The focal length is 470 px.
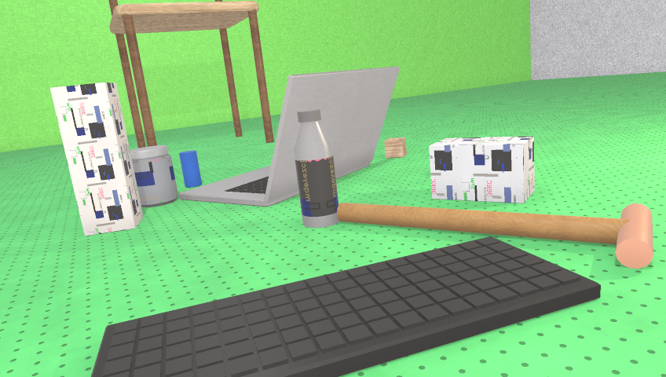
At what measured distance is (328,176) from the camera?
1.955 feet

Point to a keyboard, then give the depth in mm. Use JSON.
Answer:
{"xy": [346, 316], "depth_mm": 335}

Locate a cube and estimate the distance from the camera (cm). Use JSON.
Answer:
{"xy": [395, 148], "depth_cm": 104.5}

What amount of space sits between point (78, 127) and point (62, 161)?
1269 millimetres

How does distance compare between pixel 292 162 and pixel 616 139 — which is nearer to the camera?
pixel 292 162

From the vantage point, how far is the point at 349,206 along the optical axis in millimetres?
600

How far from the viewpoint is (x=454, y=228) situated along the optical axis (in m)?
0.53

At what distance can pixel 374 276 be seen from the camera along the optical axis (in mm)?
406

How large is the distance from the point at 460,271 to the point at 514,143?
0.922ft

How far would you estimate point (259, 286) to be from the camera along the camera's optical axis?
0.45 m

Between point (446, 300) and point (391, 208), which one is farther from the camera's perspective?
point (391, 208)

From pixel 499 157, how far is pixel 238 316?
411 mm

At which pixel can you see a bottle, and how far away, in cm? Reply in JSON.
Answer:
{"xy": [315, 172], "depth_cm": 58.8}

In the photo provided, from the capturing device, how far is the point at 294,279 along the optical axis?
0.45m

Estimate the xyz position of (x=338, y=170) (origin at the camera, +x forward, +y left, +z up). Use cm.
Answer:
(88.7, -1.1, 3.3)

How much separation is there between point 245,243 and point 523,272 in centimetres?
32.6

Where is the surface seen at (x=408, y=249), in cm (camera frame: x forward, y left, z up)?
(49.7, -7.9, -6.4)

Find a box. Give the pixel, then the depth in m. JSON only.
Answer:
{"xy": [98, 156], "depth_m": 0.668}

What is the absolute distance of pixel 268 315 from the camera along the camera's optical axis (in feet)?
1.15

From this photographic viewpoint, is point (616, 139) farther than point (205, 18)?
No

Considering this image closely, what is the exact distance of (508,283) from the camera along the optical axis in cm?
36.0
